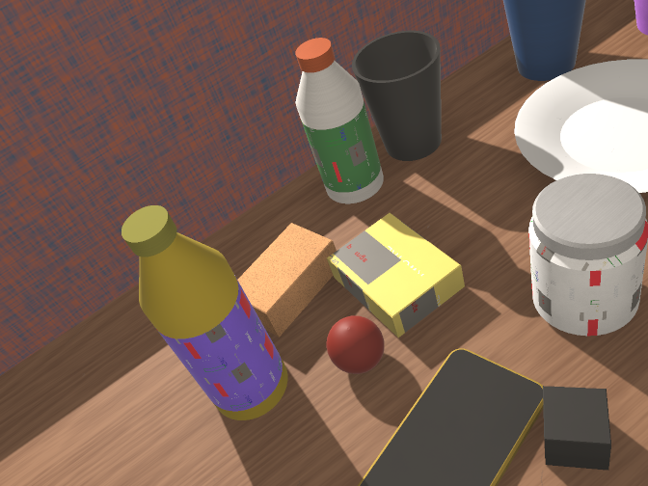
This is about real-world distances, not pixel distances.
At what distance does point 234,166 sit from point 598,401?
742mm

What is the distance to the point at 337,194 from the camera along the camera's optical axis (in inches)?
24.31

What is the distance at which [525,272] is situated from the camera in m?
0.519

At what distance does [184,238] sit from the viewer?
402 mm

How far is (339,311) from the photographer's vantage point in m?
0.539

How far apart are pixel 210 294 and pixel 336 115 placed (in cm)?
21.6

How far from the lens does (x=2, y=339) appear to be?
37.90 inches

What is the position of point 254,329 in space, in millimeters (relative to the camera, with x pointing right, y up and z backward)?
(-48, -60, -450)

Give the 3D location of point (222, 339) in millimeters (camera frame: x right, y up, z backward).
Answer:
(-66, -63, -424)

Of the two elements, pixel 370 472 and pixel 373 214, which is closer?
pixel 370 472

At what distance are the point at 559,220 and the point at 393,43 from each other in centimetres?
27.5

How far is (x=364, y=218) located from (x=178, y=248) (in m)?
0.248

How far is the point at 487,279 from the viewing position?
52.4cm

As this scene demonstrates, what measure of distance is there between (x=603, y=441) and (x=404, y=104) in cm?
32.0

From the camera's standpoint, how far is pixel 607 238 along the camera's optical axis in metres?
0.401

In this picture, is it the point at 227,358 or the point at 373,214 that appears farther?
the point at 373,214

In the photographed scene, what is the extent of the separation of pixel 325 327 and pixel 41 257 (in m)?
0.573

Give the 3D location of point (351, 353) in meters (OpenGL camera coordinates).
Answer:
(0.019, -0.078, -0.467)

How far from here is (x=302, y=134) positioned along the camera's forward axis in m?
1.084

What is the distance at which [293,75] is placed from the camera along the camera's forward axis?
39.92 inches
